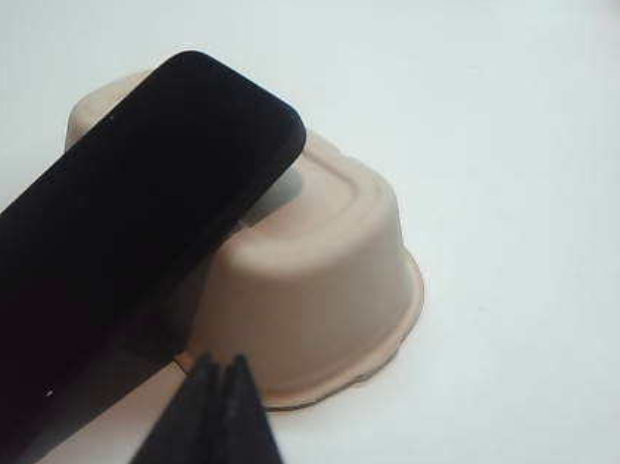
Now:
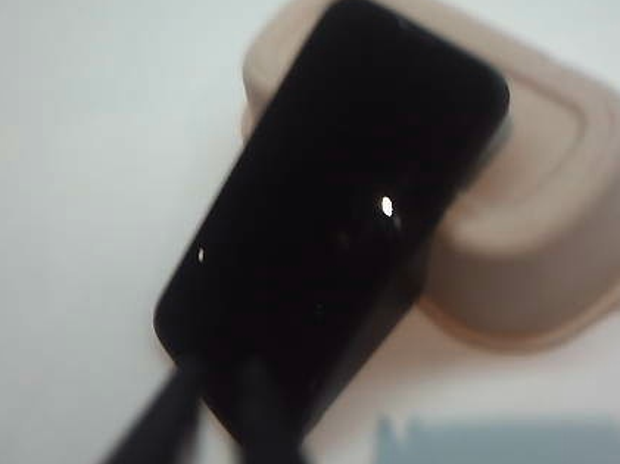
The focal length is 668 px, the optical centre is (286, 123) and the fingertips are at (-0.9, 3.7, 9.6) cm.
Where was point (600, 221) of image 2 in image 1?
[357, 272]
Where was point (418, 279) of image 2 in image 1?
[183, 331]
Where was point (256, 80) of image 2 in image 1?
[82, 119]
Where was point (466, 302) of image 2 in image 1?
[226, 340]
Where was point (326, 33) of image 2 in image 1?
[161, 76]
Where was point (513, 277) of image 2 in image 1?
[277, 307]
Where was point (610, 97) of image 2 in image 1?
[379, 179]
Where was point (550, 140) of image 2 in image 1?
[327, 200]
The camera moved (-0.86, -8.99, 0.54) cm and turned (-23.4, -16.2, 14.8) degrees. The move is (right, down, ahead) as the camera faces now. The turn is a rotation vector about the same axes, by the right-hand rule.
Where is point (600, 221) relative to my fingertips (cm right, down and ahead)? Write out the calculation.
In image 1: (357, 272)
Lens distortion: small
Without the rotation = (357, 272) rotated by (23.4, 16.2, -14.8) degrees = (563, -54)
Disparity in y = -54 − 221 = -275 px
Pixels from centre = -54 − 123 = -177 px
Depth = (focal length × move down − pixels from centre × move ahead) ÷ disparity = (668 × (-8.99) − (-177) × 0.54) ÷ (-275) = (-6005.32 − (-95.58)) ÷ (-275) = -5909.74 ÷ (-275) = 21.5 cm
Right of the camera = (x − centre x) × depth ÷ focal length = (600 − 286) × 21.5 ÷ 668 = 10.1 cm
Down from the camera = (y − centre y) × depth ÷ focal length = (221 − 123) × 21.5 ÷ 668 = 3.2 cm
Offset = (right, down, depth) − fingertips = (10.1, 3.2, 21.5) − (-0.9, 3.7, 9.6) = (11.0, -0.5, 11.9) cm
Would the fingertips close on that exact spot? no
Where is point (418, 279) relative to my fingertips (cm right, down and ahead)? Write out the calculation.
In image 1: (183, 331)
Lens distortion: small
Without the rotation = (183, 331) rotated by (23.4, 16.2, -14.8) degrees = (394, 47)
Disparity in y = 47 − 279 = -232 px
Pixels from centre = 47 − 123 = -76 px
Depth = (focal length × move down − pixels from centre × move ahead) ÷ disparity = (668 × (-8.99) − (-76) × 0.54) ÷ (-232) = (-6005.32 − (-41.04)) ÷ (-232) = -5964.28 ÷ (-232) = 25.7 cm
Right of the camera = (x − centre x) × depth ÷ focal length = (418 − 286) × 25.7 ÷ 668 = 5.1 cm
Down from the camera = (y − centre y) × depth ÷ focal length = (279 − 123) × 25.7 ÷ 668 = 6.0 cm
Offset = (right, down, depth) − fingertips = (5.1, 6.0, 25.7) − (-0.9, 3.7, 9.6) = (6.0, 2.3, 16.1) cm
Would the fingertips close on that exact spot? no
